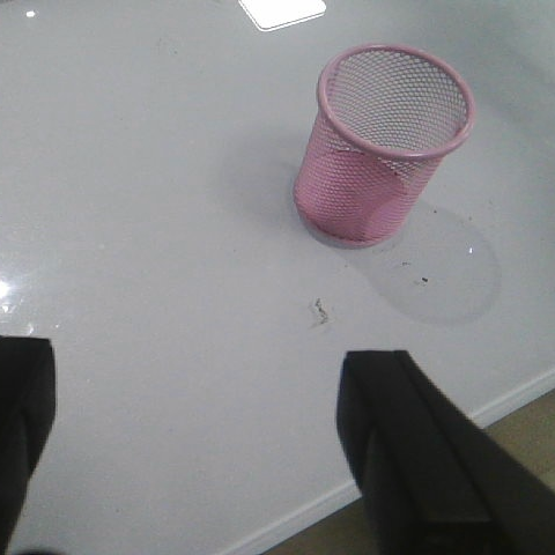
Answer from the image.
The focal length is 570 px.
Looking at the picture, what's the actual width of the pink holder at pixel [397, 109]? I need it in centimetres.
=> About 7.9 centimetres.
